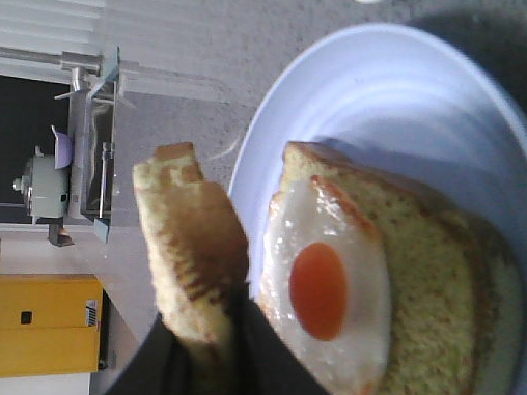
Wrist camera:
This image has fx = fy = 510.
To line up with the bread near (x=451, y=274), the gripper must shift right.
The approach depth from the fingertips to the bread near (x=451, y=274) is about 4.4 centimeters.
